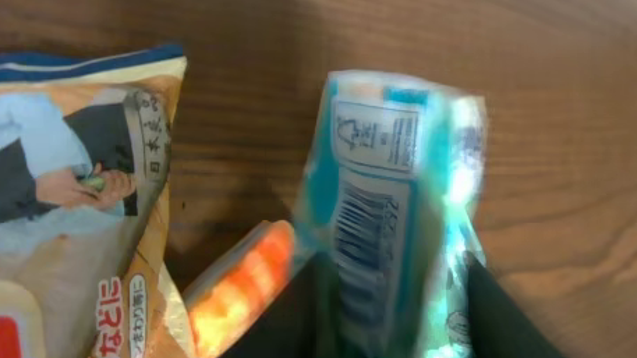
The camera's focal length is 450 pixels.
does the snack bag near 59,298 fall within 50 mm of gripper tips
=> no
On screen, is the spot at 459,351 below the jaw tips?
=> yes
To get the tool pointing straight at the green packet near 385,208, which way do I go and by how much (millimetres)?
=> right: 1 mm, up: 22 mm
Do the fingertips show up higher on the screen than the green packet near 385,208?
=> no
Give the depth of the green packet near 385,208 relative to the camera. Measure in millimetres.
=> 82 mm
